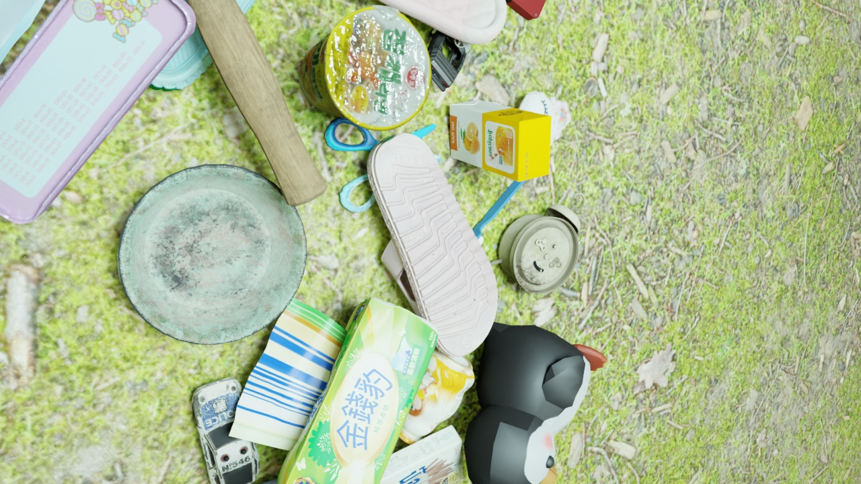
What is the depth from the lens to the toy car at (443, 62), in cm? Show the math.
Edge pixels: (462, 41), (440, 90)
Real span across the view ~ 5.4 cm
Apparent span = sqrt((462 - 440)**2 + (90 - 41)**2) = 54 px
Focal length ~ 620 px
Distance from the camera = focal length * real span / apparent span = 620 * 5.4 / 54 = 62.0 cm
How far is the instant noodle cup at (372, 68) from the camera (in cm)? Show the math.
Edge pixels: (298, 69), (431, 69)
Real span across the view ~ 11.8 cm
Apparent span = 431 - 298 = 133 px
Distance from the camera = focal length * real span / apparent span = 620 * 11.8 / 133 = 55.0 cm
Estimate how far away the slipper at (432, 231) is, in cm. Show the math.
Edge pixels: (380, 143), (481, 345)
Real span across the view ~ 23.7 cm
Apparent span = sqrt((481 - 380)**2 + (345 - 143)**2) = 226 px
Distance from the camera = focal length * real span / apparent span = 620 * 23.7 / 226 = 65.0 cm
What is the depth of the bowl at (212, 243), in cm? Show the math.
Edge pixels: (117, 253), (306, 253)
Real span across the view ~ 16.7 cm
Apparent span = 306 - 117 = 189 px
Distance from the camera = focal length * real span / apparent span = 620 * 16.7 / 189 = 54.8 cm
